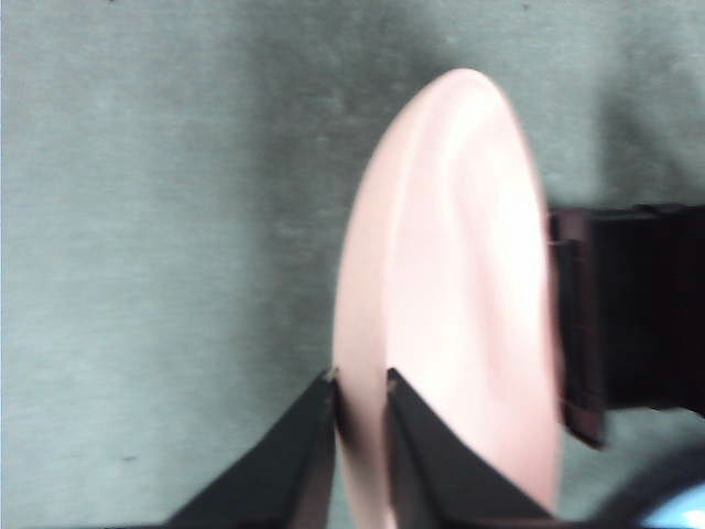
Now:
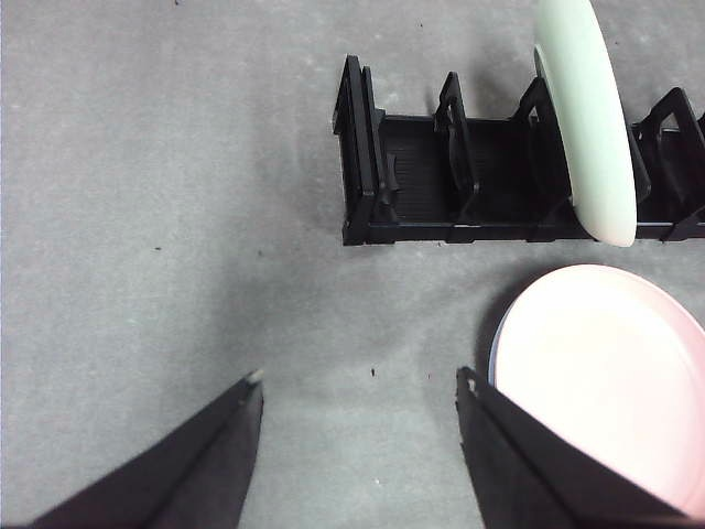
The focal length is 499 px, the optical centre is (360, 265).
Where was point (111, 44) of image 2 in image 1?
[21, 104]
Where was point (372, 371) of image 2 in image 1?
out of view
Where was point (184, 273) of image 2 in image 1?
[166, 493]
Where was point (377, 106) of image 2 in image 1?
hidden
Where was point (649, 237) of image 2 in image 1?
out of view
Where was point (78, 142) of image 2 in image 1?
out of view
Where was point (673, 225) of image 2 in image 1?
out of view
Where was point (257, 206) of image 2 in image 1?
[262, 381]
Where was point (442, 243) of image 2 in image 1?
hidden
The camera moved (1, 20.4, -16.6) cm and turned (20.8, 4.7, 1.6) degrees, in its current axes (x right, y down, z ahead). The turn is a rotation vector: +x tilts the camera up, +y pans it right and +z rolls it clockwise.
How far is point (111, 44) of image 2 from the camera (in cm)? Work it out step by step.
Match in image 1: (21, 104)
Lens distortion: small
Corrected for the turn = (21, 104) rotated by (-20.8, -4.7, -1.6) degrees = (-27, 297)
Shift in y = 297 - 44 = 253 px
Pixels from centre = 297 - 265 = 32 px
Depth = (focal length × move down - pixels from centre × move ahead) / shift = (499 × 20.4 - 32 × (-16.6)) / 253 = (10179.6 - (-531.2)) / 253 = 10710.8 / 253 = 42.3 cm
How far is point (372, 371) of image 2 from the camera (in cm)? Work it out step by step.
Match in image 1: out of view, so can't triangulate
Depth by eye ≈ 36.3 cm
